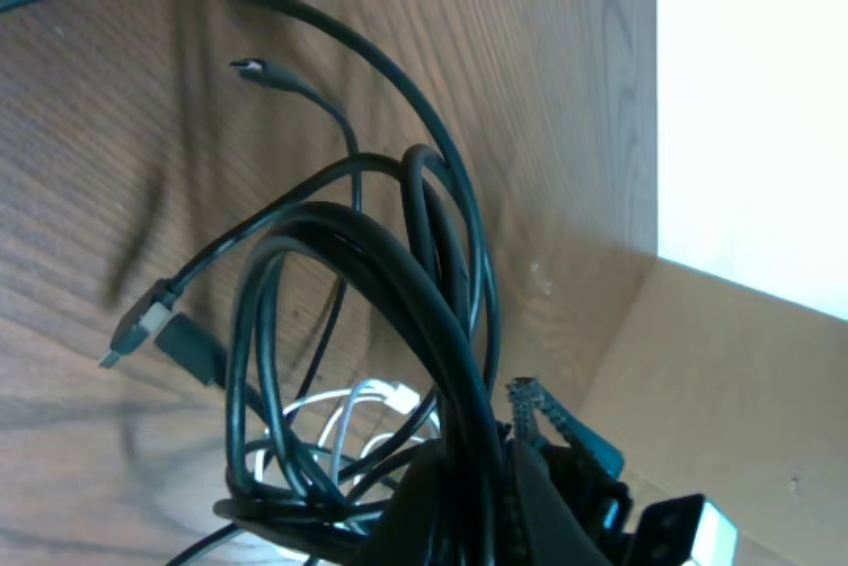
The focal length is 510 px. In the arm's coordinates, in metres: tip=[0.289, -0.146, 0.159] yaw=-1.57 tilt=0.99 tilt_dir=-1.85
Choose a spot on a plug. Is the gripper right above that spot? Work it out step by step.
Plug: pixel (148, 313)
Where the gripper would land: (57, 200)
Offset right in the picture ≈ 0.007 m
Offset up in the picture ≈ -0.055 m
Picture right, in the arm's axes = (cos(yaw), sin(yaw)) = (cos(-1.57), sin(-1.57)) = (0.001, -1.000)
Picture up, in the arm's axes = (-sin(yaw), cos(yaw)) = (1.000, 0.001)
Move = offset right × picture right + offset up × picture up = 0.007 × (0.001, -1.000) + (-0.055) × (1.000, 0.001) = (-0.055, -0.007) m
Target = tip + move = (0.289, -0.146) + (-0.055, -0.007) = (0.234, -0.153) m
Distance to move = √((-0.055)² + (-0.007)²) = 0.055 m
Lined up (within 0.02 m)? 0.055 ≥ 0.02, so no
